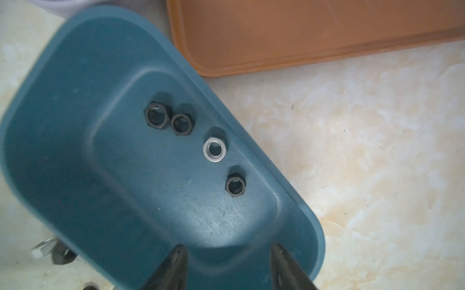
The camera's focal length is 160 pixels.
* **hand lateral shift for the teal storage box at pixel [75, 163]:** 156 mm left.
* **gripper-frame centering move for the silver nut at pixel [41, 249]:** 229 mm left, then 96 mm down.
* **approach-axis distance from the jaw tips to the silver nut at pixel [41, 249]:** 63 mm.
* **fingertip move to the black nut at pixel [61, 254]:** 202 mm left, then 99 mm down, then 59 mm forward.
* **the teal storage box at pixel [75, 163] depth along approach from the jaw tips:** 79 mm.
